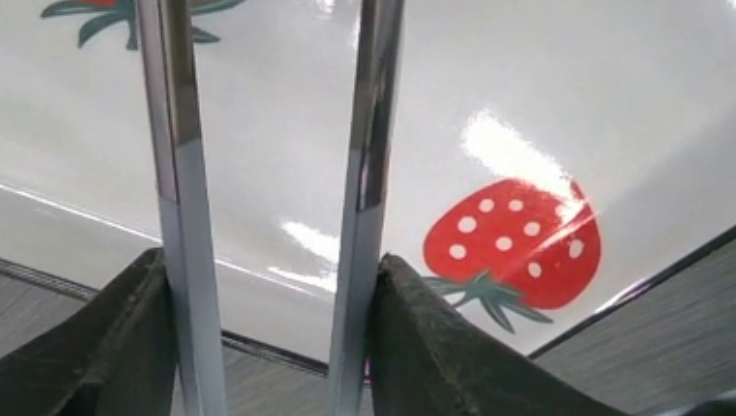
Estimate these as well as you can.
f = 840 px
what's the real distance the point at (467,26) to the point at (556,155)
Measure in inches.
1.9
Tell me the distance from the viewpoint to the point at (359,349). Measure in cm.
13.4
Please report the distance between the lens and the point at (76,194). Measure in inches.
8.5
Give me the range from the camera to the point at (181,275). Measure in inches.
4.9
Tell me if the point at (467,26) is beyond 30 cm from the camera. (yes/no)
no
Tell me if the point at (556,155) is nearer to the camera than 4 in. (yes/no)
no
